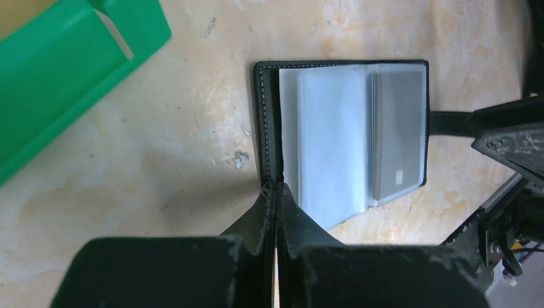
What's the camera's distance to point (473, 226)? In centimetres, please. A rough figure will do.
31 centimetres
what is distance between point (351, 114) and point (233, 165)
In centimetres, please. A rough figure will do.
8 centimetres
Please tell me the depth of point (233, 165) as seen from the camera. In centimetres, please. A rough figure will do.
14 centimetres
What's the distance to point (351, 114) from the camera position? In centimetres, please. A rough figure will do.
17 centimetres
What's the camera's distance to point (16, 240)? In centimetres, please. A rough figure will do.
10 centimetres
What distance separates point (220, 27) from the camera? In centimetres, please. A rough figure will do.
13 centimetres
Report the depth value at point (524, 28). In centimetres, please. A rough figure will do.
32 centimetres
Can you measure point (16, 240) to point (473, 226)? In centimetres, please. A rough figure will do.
39 centimetres
